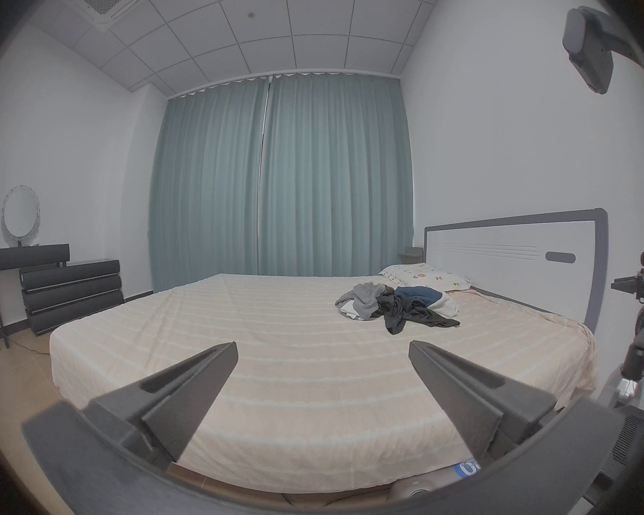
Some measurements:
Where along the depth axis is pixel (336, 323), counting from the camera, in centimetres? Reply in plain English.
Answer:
Somewhere near 69.0 cm.
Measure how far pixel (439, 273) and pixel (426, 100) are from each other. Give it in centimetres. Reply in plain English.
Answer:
Just about 169.2 cm.
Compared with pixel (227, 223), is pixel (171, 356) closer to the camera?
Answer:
Yes
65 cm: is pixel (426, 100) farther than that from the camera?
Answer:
Yes
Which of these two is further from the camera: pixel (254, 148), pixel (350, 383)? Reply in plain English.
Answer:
It would be pixel (254, 148).
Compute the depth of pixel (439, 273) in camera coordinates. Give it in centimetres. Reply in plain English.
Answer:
Pixel (439, 273) sits about 110.2 cm away.
